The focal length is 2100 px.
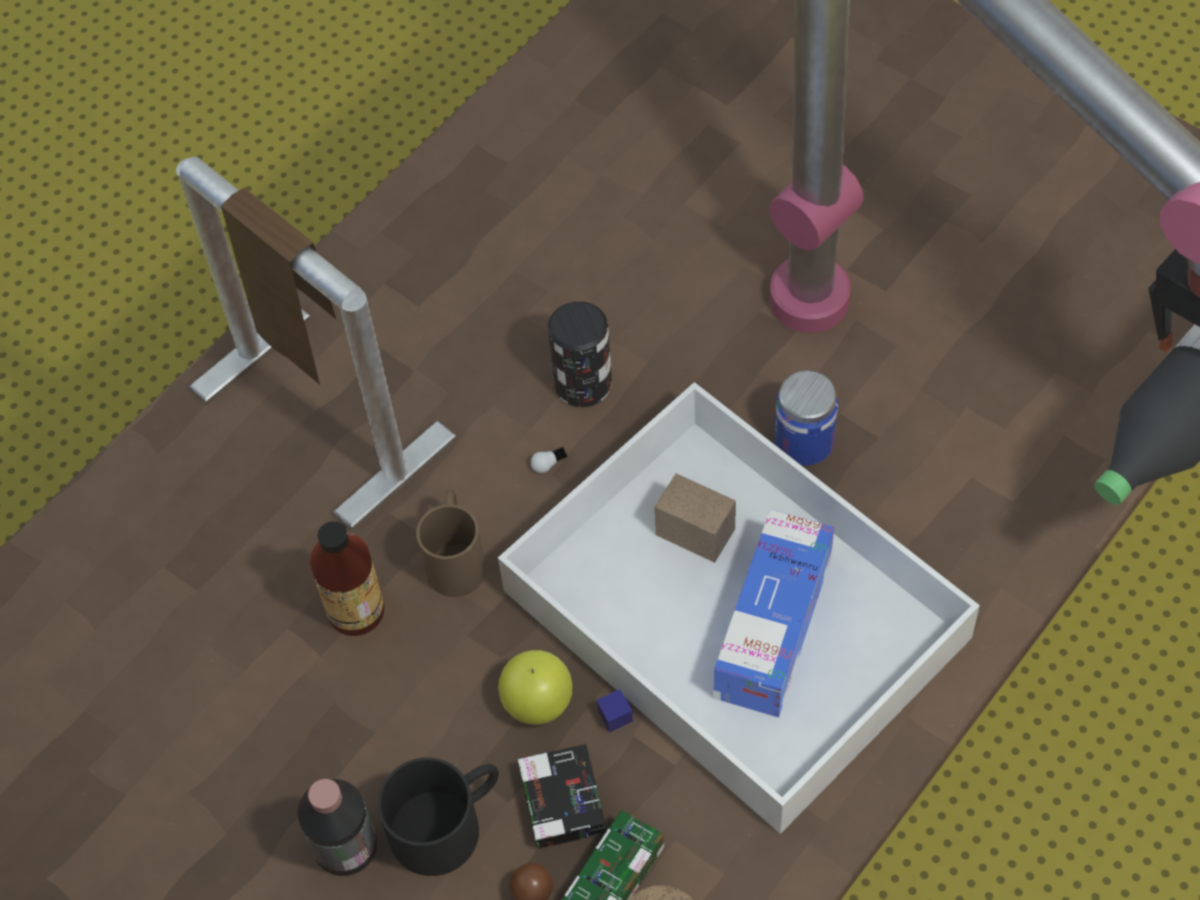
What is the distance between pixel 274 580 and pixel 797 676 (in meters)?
0.575

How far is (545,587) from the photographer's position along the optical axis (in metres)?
2.260

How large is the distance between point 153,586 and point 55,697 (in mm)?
158

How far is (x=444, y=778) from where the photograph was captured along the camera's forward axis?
210.7 centimetres

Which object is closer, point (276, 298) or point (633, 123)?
point (276, 298)

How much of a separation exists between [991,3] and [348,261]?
37.90 inches

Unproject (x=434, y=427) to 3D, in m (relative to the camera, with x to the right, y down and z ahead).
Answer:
(-0.186, -0.025, 2.362)

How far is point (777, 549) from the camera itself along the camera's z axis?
2.192 meters

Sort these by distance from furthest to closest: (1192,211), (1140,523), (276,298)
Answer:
(1140,523), (276,298), (1192,211)

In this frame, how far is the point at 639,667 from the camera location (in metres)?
2.206

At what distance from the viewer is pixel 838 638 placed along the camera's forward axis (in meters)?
2.214

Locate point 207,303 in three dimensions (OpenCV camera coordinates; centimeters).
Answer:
(-60.8, -22.7, 325.3)

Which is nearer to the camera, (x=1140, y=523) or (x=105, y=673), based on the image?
(x=105, y=673)

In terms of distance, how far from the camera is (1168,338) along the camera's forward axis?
199.5cm

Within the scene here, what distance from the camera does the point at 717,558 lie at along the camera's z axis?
226.7cm

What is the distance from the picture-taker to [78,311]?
10.680 feet

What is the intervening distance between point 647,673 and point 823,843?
0.843 ft

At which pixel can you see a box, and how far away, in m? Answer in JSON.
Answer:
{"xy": [773, 613], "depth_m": 2.153}

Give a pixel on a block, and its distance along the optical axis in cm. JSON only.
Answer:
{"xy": [614, 710], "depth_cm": 215.5}
